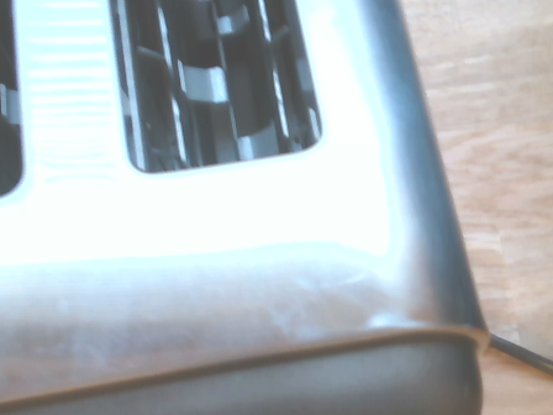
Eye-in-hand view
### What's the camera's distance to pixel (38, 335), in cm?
12.9

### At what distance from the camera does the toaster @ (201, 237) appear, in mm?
134

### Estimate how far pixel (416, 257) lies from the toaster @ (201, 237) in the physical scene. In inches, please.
1.6

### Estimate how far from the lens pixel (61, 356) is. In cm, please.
12.8

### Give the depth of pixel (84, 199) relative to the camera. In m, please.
0.137

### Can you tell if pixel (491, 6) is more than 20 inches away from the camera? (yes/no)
No

